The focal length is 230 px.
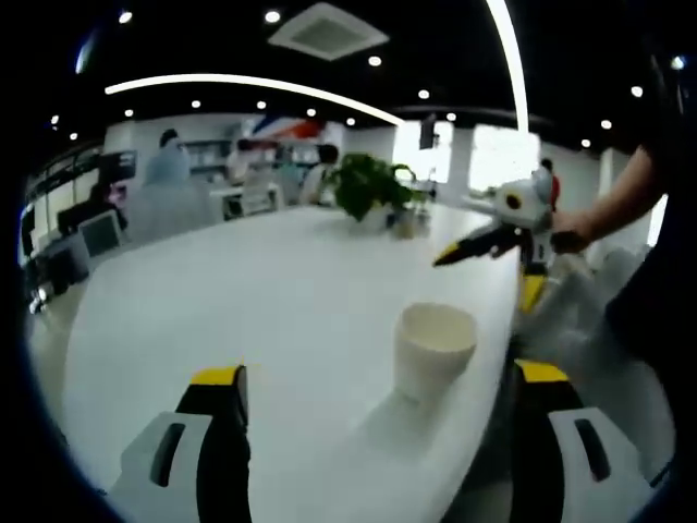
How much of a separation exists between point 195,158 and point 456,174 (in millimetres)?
5697

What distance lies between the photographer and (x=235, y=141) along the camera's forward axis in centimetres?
380.3

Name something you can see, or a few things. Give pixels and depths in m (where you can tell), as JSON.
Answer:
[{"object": "cup", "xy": [431, 349]}, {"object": "leafy plant", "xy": [367, 187], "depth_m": 0.761}, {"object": "desk", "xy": [251, 316], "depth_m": 0.352}]

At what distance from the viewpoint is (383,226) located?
0.89m

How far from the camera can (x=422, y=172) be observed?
5153 millimetres

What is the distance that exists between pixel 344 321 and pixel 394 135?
6.04 metres

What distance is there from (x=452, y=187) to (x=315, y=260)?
202.61 inches

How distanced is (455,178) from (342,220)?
470.7 centimetres

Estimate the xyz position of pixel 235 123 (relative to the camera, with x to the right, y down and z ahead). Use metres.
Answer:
(-2.969, -3.140, 3.651)

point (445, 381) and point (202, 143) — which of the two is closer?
point (445, 381)

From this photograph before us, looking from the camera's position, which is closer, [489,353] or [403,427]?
[403,427]

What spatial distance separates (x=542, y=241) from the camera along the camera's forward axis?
0.25 meters

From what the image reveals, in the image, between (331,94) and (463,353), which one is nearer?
(463,353)

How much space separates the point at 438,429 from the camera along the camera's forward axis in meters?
0.20

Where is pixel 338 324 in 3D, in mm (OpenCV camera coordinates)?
(-55, 89, 363)

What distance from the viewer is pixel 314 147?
519.1 cm

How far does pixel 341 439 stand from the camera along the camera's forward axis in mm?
184

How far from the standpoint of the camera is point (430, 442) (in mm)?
183
